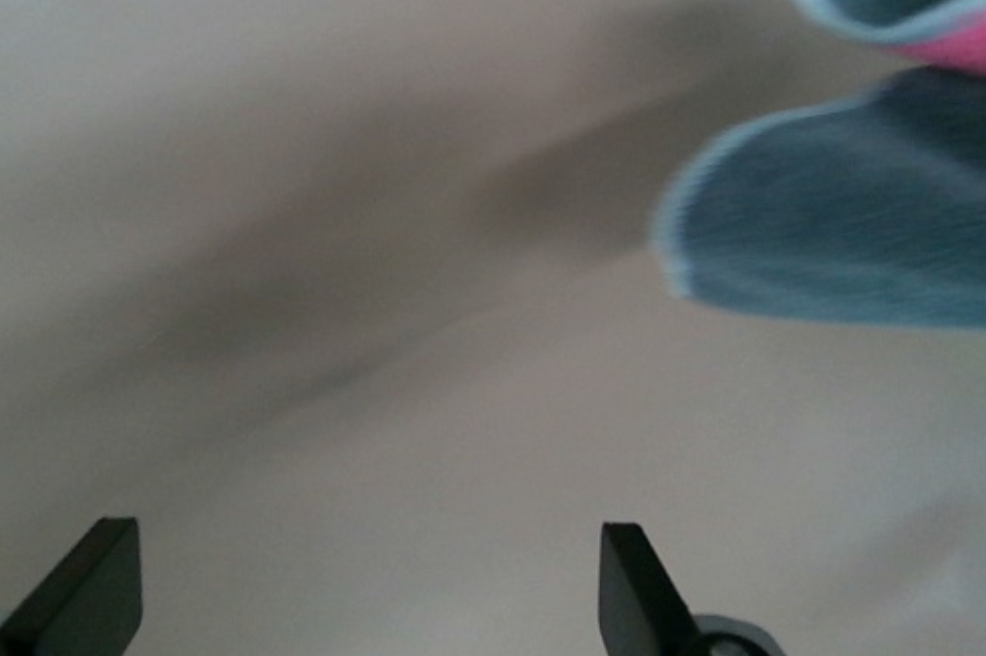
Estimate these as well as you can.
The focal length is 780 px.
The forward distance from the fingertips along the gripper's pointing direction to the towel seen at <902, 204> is 0.105 m.
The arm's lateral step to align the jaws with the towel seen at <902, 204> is 0.173 m to the right.
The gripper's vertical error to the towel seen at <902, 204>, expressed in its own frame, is 0.067 m up.
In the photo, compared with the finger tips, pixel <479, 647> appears lower.
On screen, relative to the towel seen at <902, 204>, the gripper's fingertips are lower.
